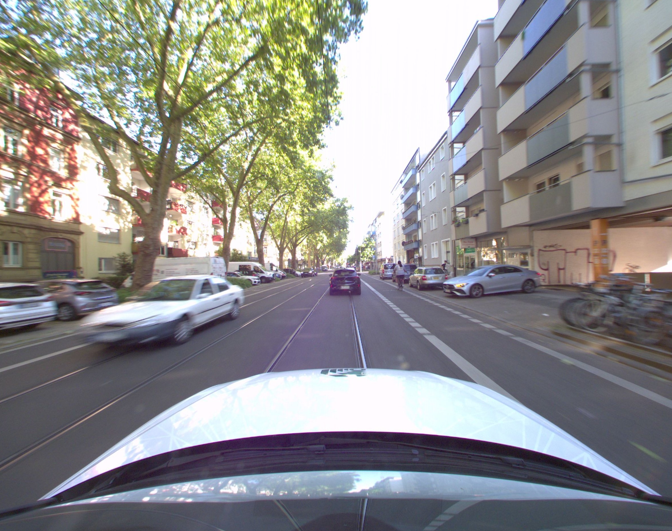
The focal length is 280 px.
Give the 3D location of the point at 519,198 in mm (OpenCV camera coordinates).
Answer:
(9779, -3522, 14478)

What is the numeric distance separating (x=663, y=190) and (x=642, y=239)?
8.95 meters

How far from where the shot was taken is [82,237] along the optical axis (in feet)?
74.1

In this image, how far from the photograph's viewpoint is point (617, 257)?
611 inches

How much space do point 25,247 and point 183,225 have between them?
1871 cm

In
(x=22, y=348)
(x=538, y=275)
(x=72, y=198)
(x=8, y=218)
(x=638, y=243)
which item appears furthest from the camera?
(x=72, y=198)

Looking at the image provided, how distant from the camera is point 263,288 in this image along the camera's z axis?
2302 centimetres

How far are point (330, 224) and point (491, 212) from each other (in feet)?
98.6

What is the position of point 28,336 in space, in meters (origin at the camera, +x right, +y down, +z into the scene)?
(-8.27, 1.89, 7.56)

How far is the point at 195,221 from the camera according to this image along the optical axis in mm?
39638

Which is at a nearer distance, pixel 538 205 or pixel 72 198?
pixel 538 205

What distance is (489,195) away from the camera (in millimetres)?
18204

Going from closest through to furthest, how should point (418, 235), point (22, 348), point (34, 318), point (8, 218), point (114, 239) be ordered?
point (22, 348)
point (34, 318)
point (8, 218)
point (114, 239)
point (418, 235)

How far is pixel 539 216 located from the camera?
515 inches

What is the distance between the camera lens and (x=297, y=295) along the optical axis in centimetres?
1508

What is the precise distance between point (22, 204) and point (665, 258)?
39.6m

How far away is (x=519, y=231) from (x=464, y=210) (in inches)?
313

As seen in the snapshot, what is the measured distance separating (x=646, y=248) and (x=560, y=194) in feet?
29.6

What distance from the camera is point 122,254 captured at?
26.6 m

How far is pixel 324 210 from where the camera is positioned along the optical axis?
50.2m

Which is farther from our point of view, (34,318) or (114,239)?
(114,239)

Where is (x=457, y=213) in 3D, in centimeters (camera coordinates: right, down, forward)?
(1166, -485, 2605)

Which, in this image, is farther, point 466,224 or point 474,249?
point 474,249
